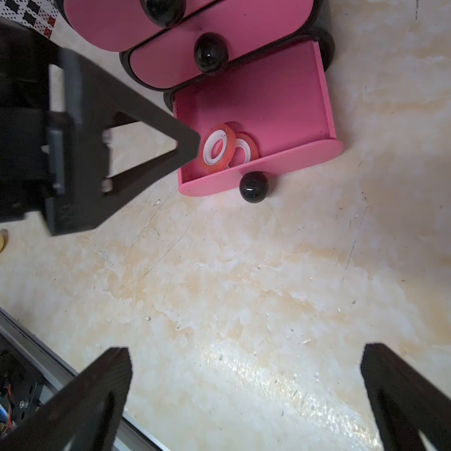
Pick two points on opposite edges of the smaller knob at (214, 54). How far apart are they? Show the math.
Real size ≈ 3.0 cm
Opposite edges: (194, 54), (228, 54)
Size in pixels = 228 - 194 = 34 px
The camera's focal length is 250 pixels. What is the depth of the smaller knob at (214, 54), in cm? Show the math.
Distance from the camera = focal length * real size / size in pixels = 250 * 3.0 / 34 = 22.1 cm
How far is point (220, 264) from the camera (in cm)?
29.2
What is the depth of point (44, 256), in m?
0.448
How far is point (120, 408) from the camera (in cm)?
9.5
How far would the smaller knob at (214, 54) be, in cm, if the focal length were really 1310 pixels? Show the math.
Distance from the camera = focal length * real size / size in pixels = 1310 * 3.0 / 34 = 115.6 cm
